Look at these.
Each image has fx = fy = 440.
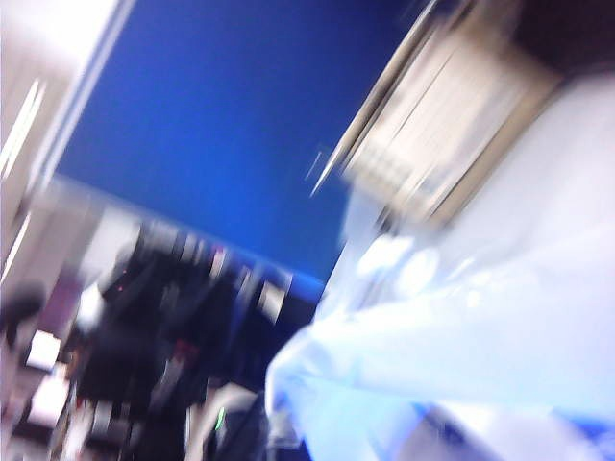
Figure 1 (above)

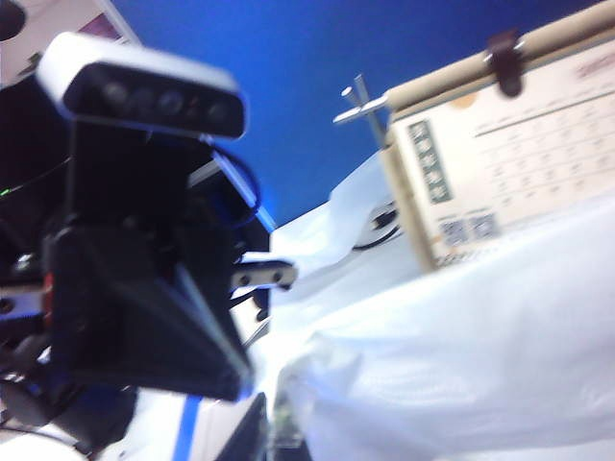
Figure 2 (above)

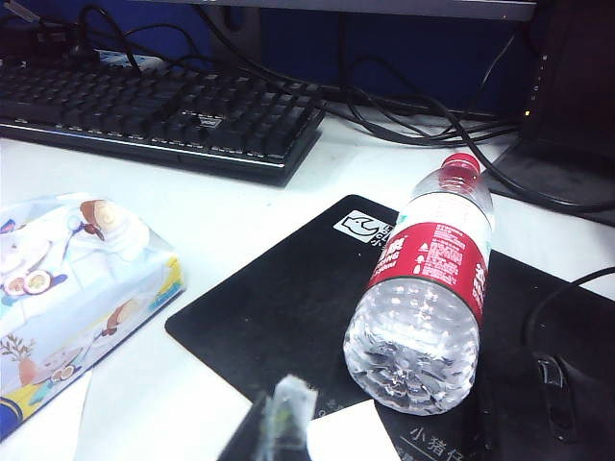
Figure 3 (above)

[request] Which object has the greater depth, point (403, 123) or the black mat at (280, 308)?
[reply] point (403, 123)
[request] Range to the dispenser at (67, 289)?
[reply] about 21.5cm
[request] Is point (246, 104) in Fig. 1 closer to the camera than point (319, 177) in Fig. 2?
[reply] nope
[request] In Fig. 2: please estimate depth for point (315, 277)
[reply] about 45.1cm
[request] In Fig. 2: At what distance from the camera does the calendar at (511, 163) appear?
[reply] about 28.5cm
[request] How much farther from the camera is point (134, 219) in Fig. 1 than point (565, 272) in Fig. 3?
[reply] 30.6cm
